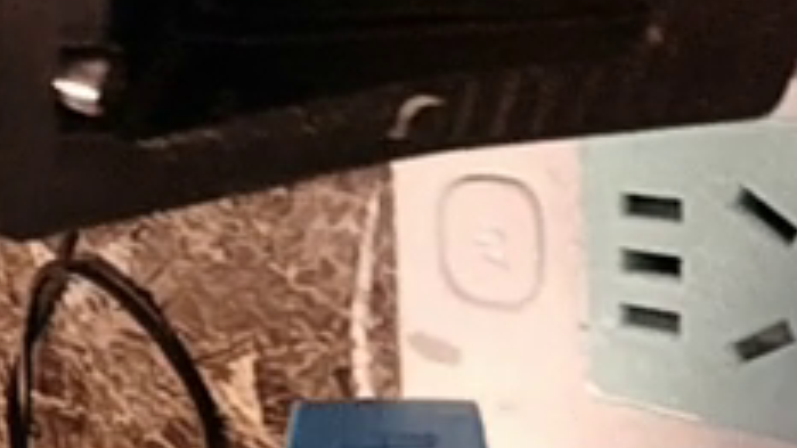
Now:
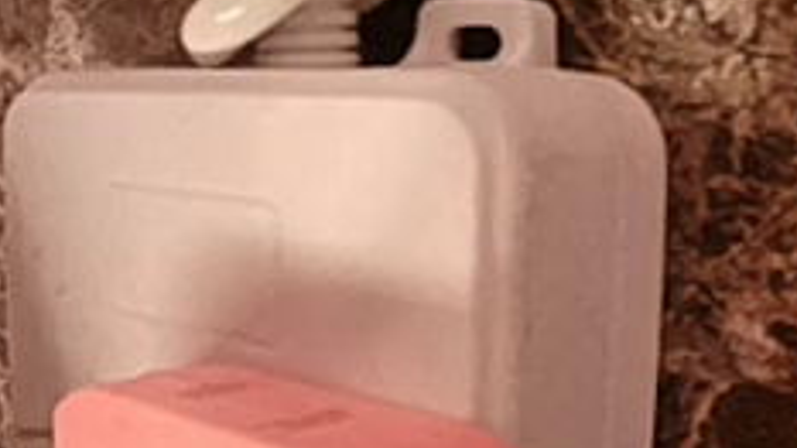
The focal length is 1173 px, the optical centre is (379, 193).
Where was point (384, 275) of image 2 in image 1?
out of view
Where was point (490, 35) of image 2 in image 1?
out of view
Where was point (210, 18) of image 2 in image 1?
out of view
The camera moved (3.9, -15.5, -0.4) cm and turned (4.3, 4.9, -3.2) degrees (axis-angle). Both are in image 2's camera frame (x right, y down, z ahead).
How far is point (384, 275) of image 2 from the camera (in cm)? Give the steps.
In image 1: out of view, so can't triangulate
Depth by eye ≈ 9.9 cm
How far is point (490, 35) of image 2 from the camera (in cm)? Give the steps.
In image 1: out of view, so can't triangulate
Depth by eye ≈ 12.5 cm
